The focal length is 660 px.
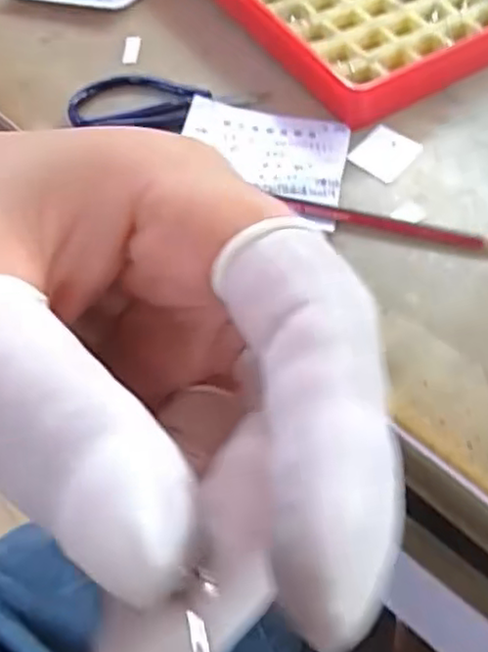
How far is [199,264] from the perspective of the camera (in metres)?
0.106

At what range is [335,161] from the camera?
362 millimetres

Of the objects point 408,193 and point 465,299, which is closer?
point 465,299

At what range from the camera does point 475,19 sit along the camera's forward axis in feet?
1.297

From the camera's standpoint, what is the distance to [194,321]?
0.119m

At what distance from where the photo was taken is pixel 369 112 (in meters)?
0.371

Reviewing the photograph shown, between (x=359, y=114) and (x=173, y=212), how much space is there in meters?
0.297

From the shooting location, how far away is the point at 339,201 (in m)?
0.348

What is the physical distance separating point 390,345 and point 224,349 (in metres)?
0.192

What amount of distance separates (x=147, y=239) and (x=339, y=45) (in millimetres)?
329

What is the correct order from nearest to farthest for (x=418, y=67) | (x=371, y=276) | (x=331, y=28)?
(x=371, y=276)
(x=418, y=67)
(x=331, y=28)

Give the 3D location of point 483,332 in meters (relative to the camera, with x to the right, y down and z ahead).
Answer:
(0.110, 0.003, 0.297)

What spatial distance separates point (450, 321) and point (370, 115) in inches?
5.61

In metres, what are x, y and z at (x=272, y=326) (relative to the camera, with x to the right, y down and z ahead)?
(0.004, 0.000, 0.097)

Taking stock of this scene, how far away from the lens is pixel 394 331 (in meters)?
0.304

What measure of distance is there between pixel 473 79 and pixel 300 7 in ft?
0.402

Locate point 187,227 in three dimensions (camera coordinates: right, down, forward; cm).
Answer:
(-0.9, -1.6, 10.5)

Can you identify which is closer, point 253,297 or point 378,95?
point 253,297

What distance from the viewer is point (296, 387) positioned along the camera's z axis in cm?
9.9

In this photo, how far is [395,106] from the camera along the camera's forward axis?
378 mm

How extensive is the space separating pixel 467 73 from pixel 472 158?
0.247 ft

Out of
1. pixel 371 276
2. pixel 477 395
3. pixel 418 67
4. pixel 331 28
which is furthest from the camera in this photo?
pixel 331 28

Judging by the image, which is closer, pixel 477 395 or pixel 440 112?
pixel 477 395
